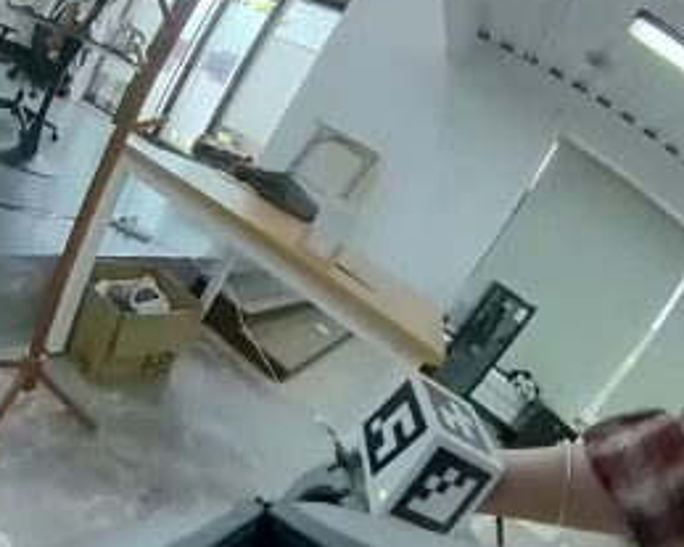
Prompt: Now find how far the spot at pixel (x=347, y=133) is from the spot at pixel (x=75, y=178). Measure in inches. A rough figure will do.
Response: 105

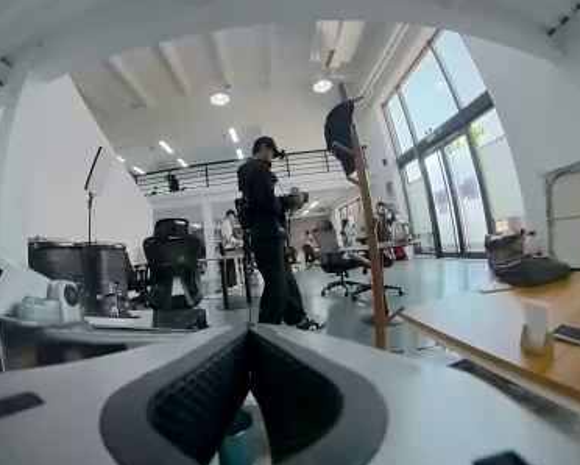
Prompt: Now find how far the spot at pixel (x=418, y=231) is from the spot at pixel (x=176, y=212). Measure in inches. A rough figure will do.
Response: 256

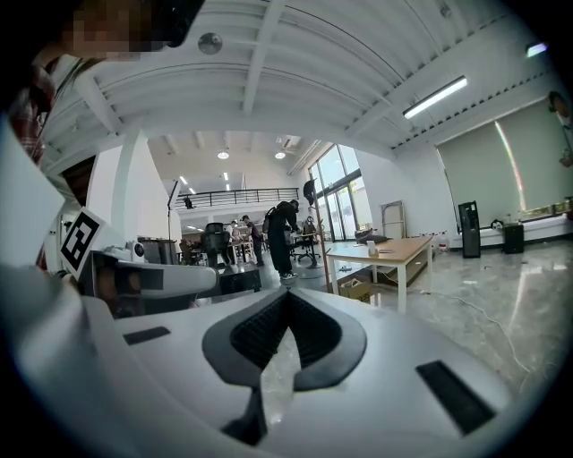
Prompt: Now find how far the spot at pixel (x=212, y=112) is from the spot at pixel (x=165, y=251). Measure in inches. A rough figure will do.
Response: 100

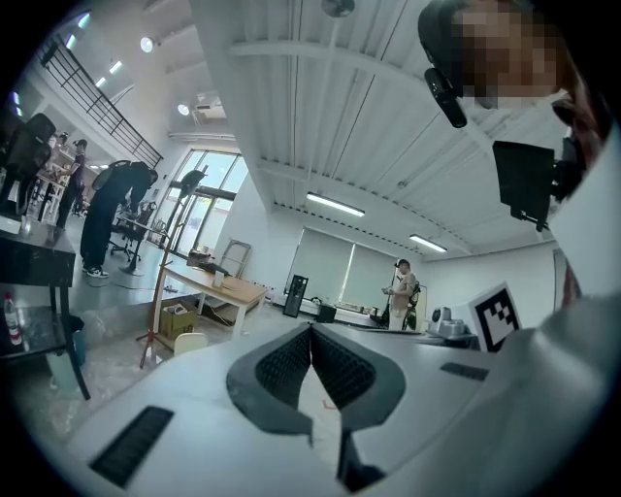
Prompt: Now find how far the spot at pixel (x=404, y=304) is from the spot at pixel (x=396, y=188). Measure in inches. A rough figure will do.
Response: 90

